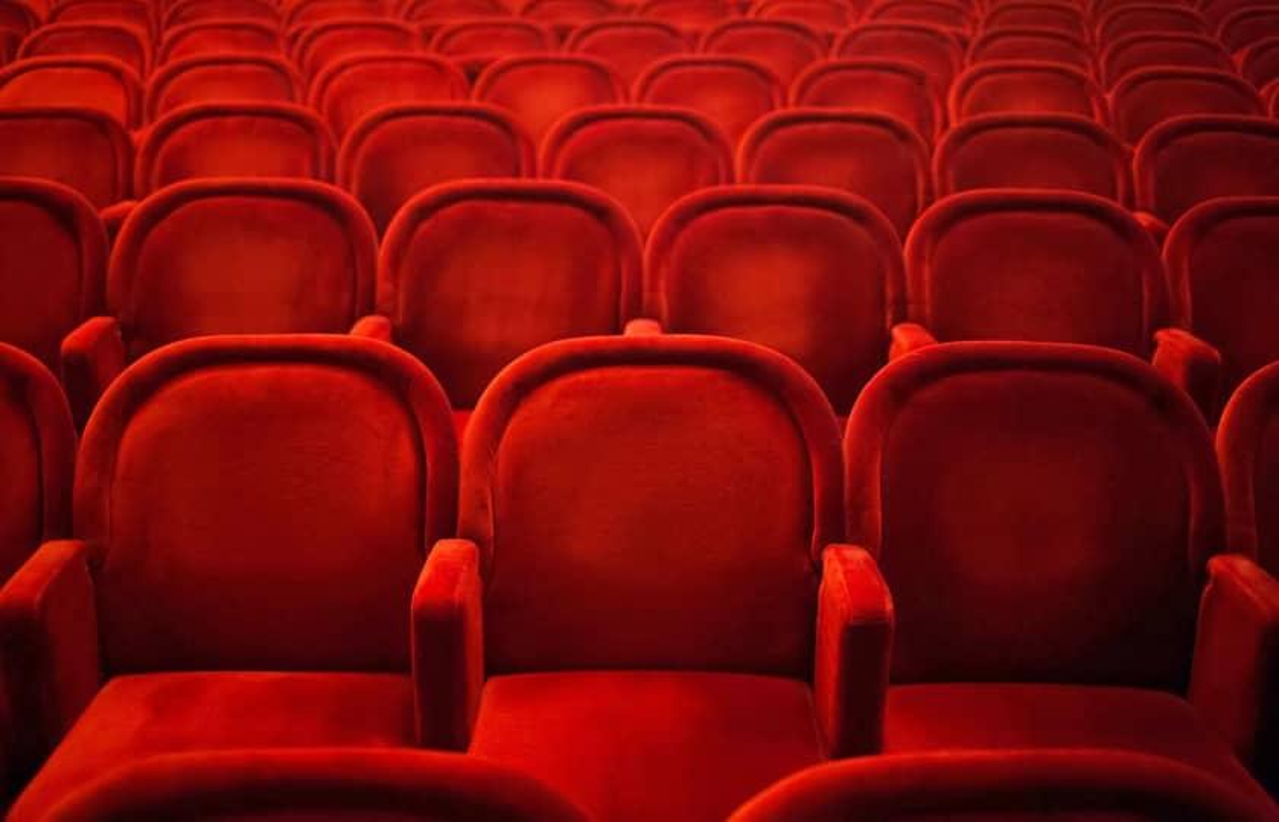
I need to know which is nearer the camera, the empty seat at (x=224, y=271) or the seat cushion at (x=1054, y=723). The closer one is the seat cushion.
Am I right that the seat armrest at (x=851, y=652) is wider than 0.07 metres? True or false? True.
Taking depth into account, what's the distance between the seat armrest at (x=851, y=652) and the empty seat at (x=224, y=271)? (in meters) Around 1.59 metres, point to point.
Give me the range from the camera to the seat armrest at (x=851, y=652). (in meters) 2.38 metres or so.
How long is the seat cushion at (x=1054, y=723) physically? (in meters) 0.47 metres end to end.
